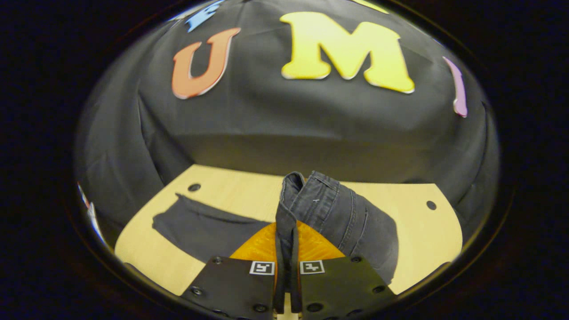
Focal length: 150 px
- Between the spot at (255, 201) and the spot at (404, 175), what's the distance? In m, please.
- roughly 0.534 m
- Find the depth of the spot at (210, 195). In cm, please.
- Approximately 39.8 cm.
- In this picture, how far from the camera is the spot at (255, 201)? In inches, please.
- It's 15.3 in away.
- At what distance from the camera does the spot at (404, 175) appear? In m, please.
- 0.386 m or so.
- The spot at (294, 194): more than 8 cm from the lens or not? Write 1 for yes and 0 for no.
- 1
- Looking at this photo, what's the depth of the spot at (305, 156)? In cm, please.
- Around 41.3 cm.
